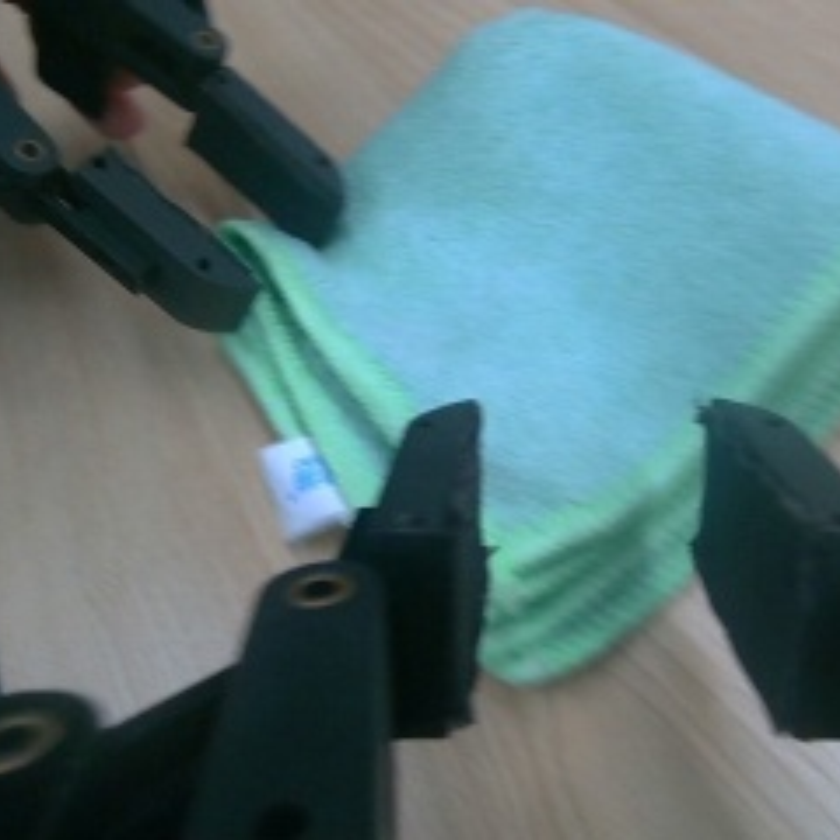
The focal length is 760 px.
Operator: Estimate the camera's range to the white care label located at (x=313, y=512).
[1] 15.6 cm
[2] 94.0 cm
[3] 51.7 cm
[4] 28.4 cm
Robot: 1
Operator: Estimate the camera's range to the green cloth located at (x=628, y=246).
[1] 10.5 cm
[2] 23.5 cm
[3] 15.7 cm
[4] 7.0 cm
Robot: 3
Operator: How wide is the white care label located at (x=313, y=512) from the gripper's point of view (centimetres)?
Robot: 1.2 cm
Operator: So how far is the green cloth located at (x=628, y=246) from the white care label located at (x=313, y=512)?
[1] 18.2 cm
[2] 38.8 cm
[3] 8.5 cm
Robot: 3
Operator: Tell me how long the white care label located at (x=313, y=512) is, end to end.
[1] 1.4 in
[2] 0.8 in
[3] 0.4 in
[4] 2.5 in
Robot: 2
